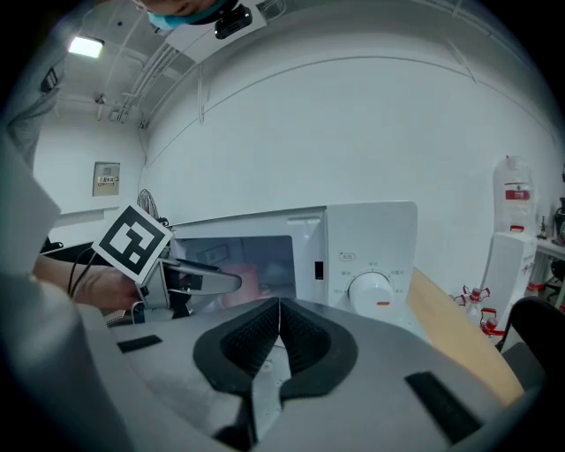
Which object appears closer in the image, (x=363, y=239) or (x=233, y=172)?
(x=363, y=239)

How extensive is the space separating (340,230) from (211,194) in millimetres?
1152

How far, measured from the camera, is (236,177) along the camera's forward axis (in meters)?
0.903

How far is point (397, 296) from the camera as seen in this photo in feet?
0.307

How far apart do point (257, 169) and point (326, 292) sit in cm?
87.3

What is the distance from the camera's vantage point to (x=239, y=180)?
0.895 meters

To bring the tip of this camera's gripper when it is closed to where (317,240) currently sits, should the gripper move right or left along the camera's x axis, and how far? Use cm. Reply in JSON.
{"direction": "right", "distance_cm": 4.5}

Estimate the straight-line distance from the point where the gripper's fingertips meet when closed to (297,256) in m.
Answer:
0.059

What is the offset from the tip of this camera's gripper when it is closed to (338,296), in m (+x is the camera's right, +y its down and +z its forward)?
(0.060, 0.010, 0.007)

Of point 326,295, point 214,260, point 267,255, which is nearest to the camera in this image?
point 326,295

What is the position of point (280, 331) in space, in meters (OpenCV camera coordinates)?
(-0.002, 0.086, 0.097)

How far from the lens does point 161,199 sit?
138.3cm

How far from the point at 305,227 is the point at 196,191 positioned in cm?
129.4

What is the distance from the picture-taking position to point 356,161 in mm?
621

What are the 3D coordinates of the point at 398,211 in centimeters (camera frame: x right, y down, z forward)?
(9.2, -1.5, 8.6)

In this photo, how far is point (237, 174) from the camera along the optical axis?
0.893 meters

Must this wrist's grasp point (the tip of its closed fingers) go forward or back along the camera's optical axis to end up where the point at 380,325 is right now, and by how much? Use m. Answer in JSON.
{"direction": "back", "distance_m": 0.051}

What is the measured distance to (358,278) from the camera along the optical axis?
0.104m

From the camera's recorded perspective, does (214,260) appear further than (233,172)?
No

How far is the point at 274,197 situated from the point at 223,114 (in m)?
0.888

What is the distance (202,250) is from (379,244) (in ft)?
1.338

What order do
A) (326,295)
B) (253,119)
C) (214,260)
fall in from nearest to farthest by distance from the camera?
(326,295)
(214,260)
(253,119)

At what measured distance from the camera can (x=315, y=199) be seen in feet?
2.414

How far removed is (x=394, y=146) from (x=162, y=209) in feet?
7.699

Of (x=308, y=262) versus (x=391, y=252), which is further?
(x=308, y=262)

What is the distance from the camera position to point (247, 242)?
0.492 metres

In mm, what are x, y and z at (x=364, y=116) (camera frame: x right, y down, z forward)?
(463, -642, 554)
